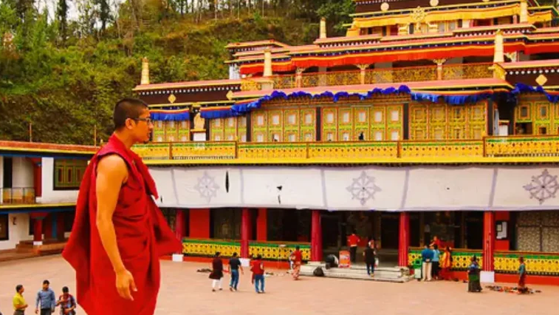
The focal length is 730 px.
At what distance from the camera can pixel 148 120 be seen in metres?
4.90

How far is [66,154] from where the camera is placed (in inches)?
1366

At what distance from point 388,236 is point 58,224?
15811 mm

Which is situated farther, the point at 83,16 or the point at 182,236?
the point at 83,16

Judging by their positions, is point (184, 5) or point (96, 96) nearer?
point (96, 96)

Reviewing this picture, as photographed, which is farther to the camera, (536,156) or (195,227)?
(195,227)

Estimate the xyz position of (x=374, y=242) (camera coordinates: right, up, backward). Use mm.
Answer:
(3486, -3121, -26879)

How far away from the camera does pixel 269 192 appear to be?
90.9 feet

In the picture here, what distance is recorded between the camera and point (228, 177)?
2842cm

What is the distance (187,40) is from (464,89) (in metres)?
39.8

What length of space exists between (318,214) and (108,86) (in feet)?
96.8

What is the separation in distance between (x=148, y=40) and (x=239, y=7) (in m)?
15.4

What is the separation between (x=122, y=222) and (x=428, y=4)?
33280mm

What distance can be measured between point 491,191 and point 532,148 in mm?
1907

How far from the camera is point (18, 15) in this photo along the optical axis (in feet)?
194

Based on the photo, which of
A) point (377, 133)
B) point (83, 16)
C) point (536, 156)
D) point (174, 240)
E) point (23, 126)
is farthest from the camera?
point (83, 16)

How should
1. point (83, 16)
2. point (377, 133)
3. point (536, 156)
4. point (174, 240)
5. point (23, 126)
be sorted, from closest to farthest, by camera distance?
point (174, 240)
point (536, 156)
point (377, 133)
point (23, 126)
point (83, 16)

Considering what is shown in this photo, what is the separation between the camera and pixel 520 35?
97.8ft

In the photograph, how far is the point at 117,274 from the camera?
4388mm

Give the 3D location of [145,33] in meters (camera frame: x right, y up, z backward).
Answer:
(-11.50, 10.58, -62.09)

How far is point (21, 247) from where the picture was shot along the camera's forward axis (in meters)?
32.1

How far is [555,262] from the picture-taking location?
24.1 metres

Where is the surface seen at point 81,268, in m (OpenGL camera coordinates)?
(-1.32, -0.74, -4.80)
